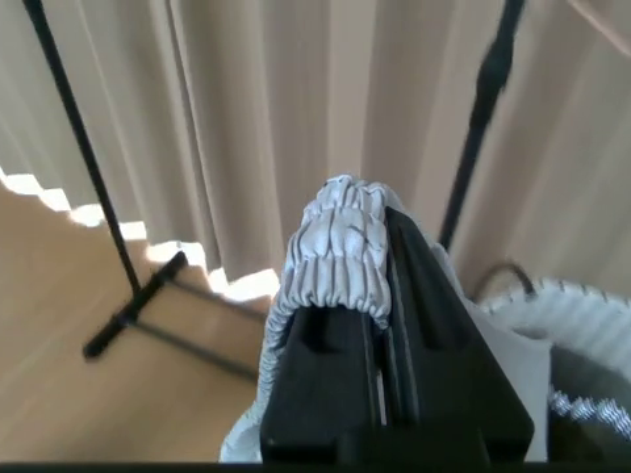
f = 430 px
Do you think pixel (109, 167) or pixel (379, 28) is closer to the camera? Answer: pixel (379, 28)
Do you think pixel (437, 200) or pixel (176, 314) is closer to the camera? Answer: pixel (437, 200)
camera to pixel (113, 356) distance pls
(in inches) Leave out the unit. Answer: 43.3
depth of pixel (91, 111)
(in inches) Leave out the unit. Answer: 43.1
